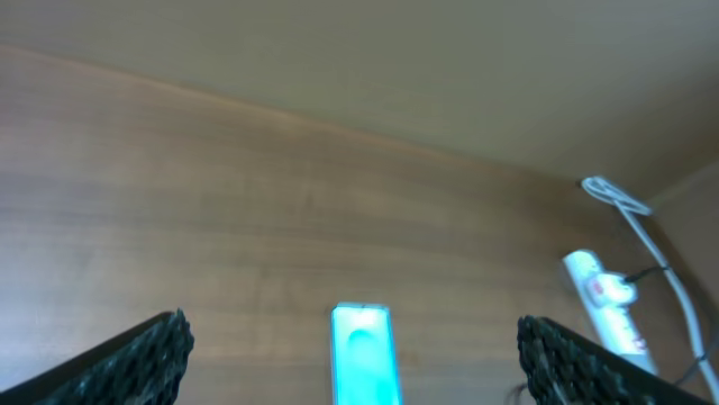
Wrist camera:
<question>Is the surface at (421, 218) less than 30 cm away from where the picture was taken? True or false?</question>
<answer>false</answer>
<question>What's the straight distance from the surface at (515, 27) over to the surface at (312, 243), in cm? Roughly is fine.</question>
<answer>41 cm</answer>
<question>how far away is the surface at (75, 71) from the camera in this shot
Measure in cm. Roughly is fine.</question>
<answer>46 cm</answer>
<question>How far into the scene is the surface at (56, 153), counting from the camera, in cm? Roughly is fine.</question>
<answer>39 cm</answer>
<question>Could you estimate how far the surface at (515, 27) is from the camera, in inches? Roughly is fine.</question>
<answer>20 in</answer>
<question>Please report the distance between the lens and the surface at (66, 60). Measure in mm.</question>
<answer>469 mm</answer>
